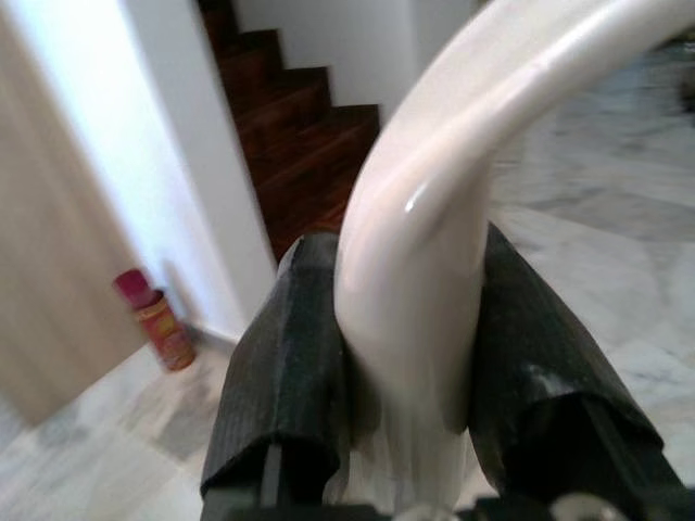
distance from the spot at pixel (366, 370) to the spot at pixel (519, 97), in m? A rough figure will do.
0.05 m
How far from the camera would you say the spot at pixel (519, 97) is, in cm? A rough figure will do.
7 cm
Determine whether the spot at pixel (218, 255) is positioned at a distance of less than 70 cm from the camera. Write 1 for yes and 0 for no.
0
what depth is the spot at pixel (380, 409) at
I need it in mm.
65 mm
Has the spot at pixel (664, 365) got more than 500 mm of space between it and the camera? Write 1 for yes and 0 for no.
1
